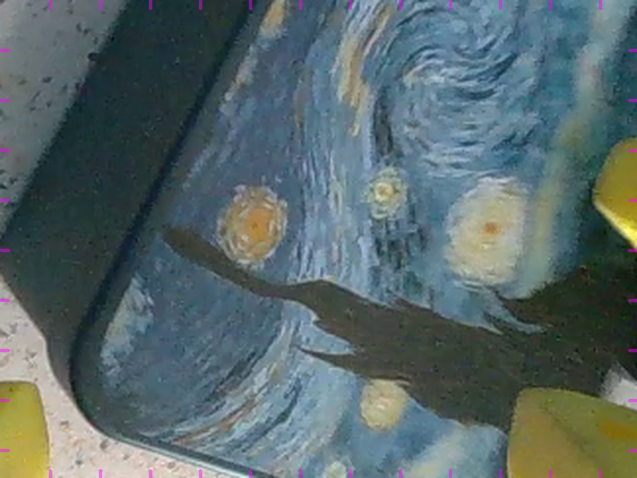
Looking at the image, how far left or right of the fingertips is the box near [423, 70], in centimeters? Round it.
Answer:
Roughly 3 centimeters to the right for the box near [423, 70].
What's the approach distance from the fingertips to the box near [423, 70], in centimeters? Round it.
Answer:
Approx. 7 centimeters.
